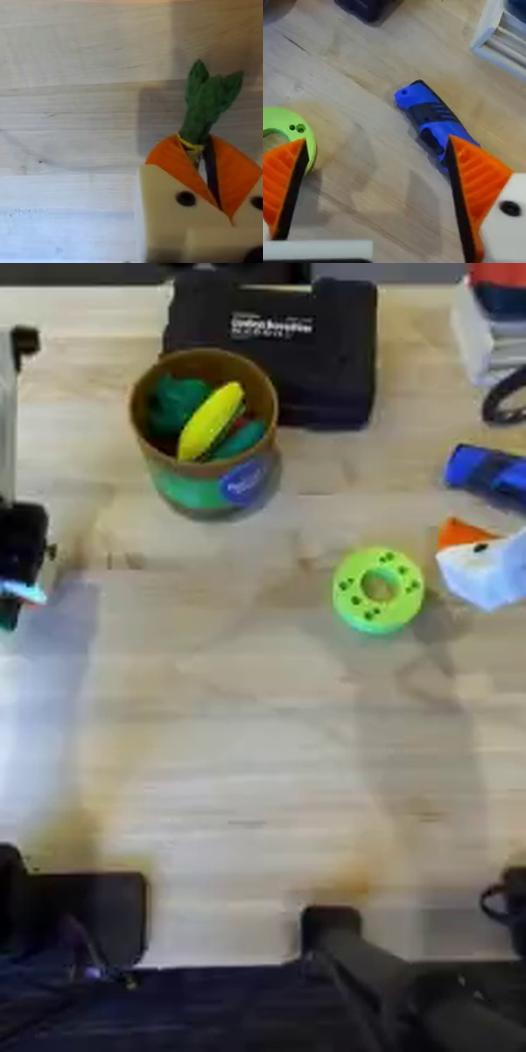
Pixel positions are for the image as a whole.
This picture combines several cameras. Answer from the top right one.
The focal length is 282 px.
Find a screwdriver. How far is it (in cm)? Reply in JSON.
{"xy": [436, 126], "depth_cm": 32.1}
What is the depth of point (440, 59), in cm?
38.9
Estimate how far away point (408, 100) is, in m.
0.33
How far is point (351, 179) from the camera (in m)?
0.32
